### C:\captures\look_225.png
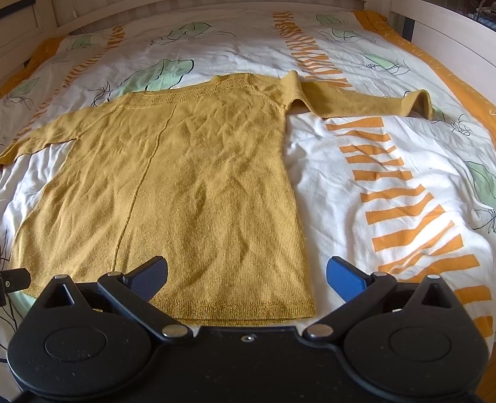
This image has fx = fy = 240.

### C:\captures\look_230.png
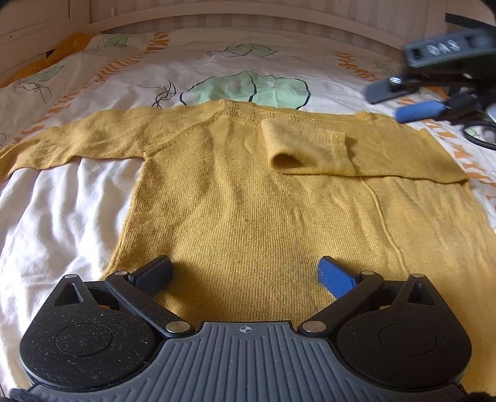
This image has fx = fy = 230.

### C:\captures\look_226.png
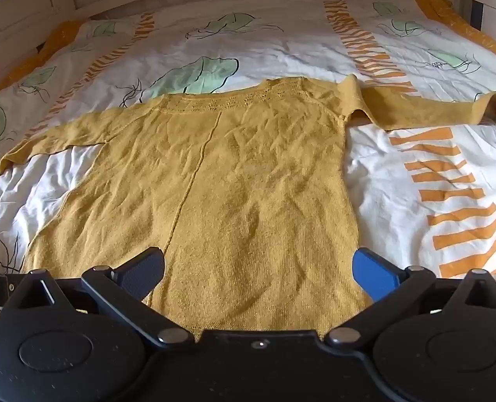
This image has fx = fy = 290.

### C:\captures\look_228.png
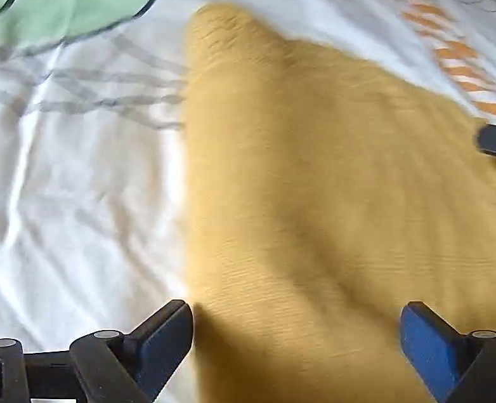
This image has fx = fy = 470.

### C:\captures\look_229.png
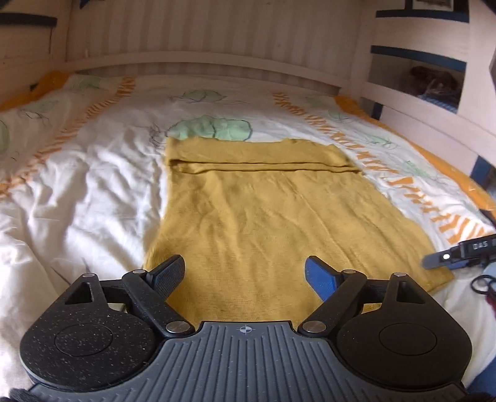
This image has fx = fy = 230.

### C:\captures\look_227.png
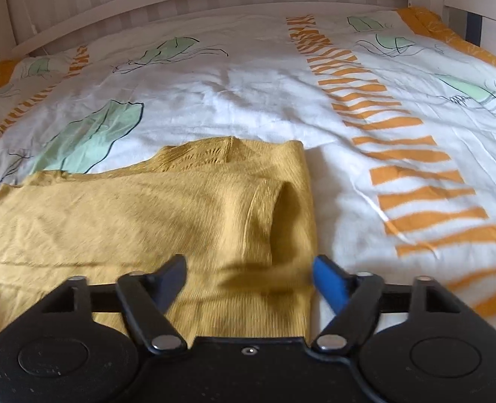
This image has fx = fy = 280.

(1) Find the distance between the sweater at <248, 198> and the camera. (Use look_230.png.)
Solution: Approx. 0.176 metres.
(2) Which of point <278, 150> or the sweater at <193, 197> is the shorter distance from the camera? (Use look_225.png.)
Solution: The sweater at <193, 197>.
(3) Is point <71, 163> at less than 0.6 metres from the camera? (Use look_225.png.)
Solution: Yes.
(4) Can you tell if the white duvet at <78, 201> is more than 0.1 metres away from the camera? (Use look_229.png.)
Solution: Yes.
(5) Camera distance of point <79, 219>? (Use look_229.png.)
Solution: Approx. 0.230 metres.
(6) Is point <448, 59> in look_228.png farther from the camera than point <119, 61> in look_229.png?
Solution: No.
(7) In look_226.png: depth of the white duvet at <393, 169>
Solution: Approx. 0.315 metres.
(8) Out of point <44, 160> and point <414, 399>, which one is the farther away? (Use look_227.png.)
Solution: Point <44, 160>.
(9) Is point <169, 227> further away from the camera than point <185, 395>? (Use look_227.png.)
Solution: Yes.
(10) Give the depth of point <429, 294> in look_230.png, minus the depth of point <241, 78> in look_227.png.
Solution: -0.373 metres.
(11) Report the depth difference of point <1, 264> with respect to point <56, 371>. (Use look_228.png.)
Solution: Approx. 0.058 metres.
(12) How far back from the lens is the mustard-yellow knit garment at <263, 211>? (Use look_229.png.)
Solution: Approx. 0.305 metres.
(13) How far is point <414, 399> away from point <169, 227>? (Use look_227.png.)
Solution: Approx. 0.180 metres.
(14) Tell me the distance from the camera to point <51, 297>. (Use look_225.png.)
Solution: Approx. 0.062 metres.
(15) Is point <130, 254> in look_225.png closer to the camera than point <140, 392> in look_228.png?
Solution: No.
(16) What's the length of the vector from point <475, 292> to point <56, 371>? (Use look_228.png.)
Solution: Approx. 0.191 metres.
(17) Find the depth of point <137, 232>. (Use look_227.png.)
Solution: Approx. 0.191 metres.
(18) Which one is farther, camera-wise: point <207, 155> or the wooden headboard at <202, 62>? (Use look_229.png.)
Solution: The wooden headboard at <202, 62>.
